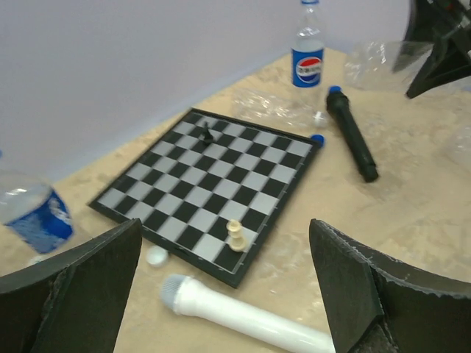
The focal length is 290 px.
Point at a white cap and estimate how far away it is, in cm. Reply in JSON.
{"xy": [156, 256], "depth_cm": 43.0}
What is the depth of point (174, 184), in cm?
51.3
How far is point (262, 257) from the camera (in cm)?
42.1
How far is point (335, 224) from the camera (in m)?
0.444
